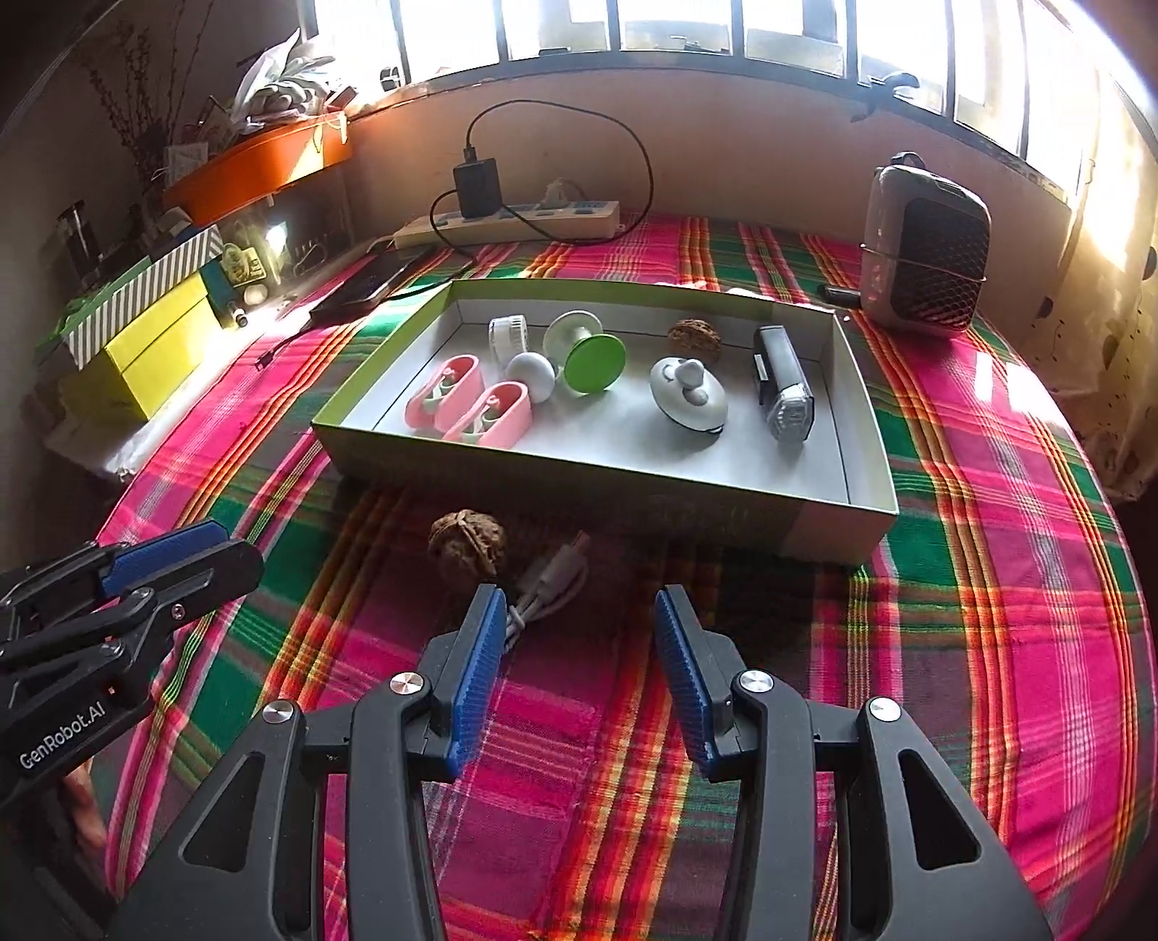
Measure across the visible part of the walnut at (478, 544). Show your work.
Physical size ≈ 2.5 cm
Opposite edges: (437, 565), (504, 531)
Apparent size = sqrt((504 - 437)^2 + (565 - 531)^2) = 75 px
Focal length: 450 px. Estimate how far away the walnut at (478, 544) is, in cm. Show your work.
Distance from the camera = focal length * physical size / apparent size = 450 * 2.5 / 75 = 15.0 cm
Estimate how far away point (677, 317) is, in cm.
24.4
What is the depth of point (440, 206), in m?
0.509
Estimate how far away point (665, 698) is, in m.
0.128
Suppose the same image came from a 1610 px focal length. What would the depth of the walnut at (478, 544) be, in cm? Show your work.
Distance from the camera = focal length * physical size / apparent size = 1610 * 2.5 / 75 = 53.7 cm
